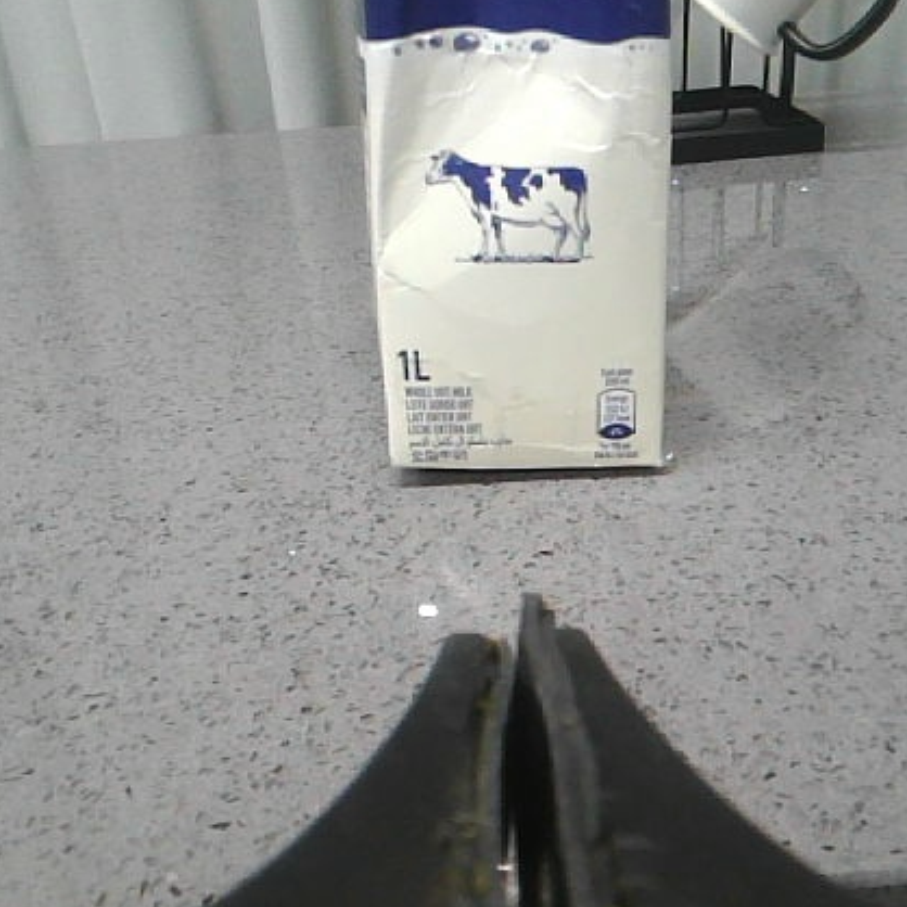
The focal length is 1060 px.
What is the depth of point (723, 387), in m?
0.336
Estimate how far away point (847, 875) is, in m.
0.174
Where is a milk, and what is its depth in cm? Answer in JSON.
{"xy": [519, 100], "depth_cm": 24.5}
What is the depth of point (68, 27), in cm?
72.2
